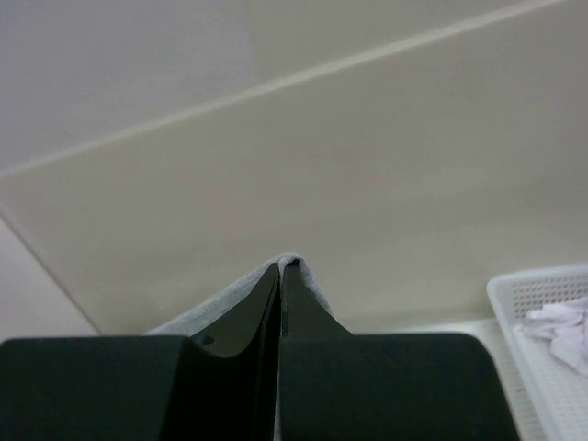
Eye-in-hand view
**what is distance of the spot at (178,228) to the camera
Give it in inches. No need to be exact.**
29

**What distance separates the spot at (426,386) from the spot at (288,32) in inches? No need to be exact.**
21

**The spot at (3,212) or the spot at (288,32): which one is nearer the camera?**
spot at (288,32)

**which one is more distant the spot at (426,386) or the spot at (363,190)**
spot at (363,190)

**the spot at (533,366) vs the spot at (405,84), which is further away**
spot at (533,366)

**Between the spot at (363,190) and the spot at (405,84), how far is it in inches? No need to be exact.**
7

